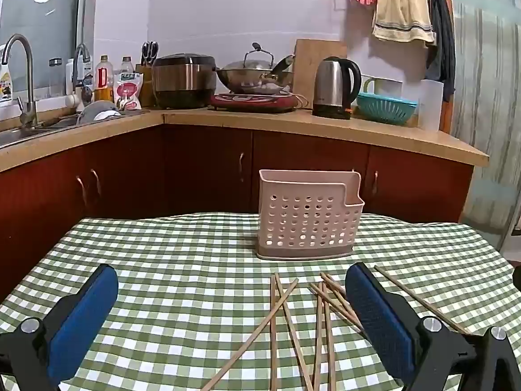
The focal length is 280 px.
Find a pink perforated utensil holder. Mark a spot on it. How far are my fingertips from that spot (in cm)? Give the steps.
Where the fingertips would meet: at (232, 261), depth ≈ 13.1 cm
Pink perforated utensil holder: at (307, 221), depth ≈ 45.0 cm
Ahead = object depth - fingertip depth = 45.0 - 13.1 = 31.9 cm
Right of the fingertips ≈ 12.5 cm
Down from the fingertips ≈ 1.8 cm
Distance = sqrt(ahead^2 + right^2 + down^2) = sqrt(31.9^2 + 12.5^2 + 1.8^2) = 34.3 cm
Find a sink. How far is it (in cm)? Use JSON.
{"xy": [8, 133], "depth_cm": 77.4}
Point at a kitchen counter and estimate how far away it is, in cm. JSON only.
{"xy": [277, 120], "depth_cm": 83.0}
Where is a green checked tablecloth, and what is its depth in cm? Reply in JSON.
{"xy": [165, 272], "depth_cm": 43.7}
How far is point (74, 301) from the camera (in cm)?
7.9
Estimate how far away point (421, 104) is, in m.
0.925
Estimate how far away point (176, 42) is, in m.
1.494
